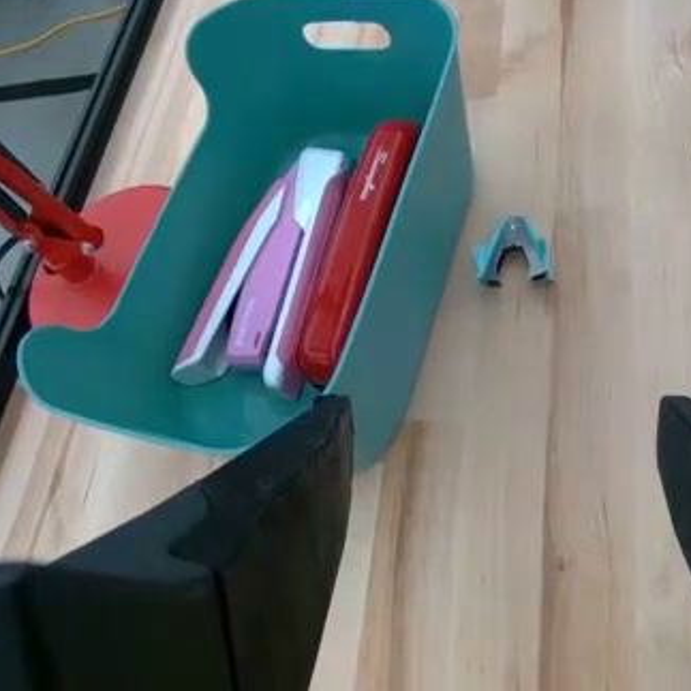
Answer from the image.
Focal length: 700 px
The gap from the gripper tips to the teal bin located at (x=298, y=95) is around 417 mm.
